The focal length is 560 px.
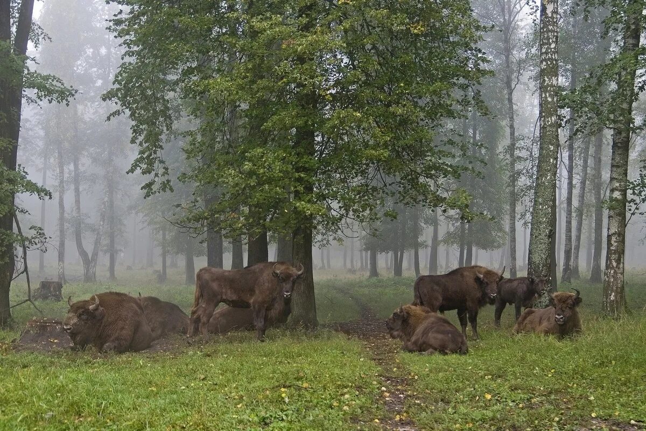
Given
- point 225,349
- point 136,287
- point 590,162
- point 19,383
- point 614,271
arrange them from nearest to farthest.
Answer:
point 19,383 → point 225,349 → point 614,271 → point 136,287 → point 590,162

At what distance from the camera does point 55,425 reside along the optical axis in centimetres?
614

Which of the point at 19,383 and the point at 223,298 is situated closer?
the point at 19,383

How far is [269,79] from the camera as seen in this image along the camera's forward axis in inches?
513

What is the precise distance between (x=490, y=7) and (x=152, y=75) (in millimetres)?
29005

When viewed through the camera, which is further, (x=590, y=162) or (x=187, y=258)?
(x=590, y=162)

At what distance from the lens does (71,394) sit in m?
7.27

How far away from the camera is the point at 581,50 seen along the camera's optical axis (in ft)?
102

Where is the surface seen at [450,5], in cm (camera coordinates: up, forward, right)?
(542, 1455, 331)

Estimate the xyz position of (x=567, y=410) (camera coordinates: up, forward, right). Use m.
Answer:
(-2.40, 6.92, 3.00)

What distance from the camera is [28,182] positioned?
14.0m

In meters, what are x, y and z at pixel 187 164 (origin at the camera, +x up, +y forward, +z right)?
(2.72, 30.12, -7.28)

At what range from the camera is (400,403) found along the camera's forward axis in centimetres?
774

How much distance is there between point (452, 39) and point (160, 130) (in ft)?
66.3

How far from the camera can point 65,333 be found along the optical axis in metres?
13.1

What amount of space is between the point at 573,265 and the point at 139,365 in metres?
31.8

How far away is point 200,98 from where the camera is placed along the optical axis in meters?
15.4

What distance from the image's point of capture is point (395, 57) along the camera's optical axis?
47.5 feet

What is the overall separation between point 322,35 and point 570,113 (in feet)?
108

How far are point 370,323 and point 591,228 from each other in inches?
1700

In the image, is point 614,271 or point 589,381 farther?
point 614,271

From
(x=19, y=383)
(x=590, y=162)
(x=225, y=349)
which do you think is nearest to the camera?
(x=19, y=383)

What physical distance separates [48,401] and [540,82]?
13.5 meters
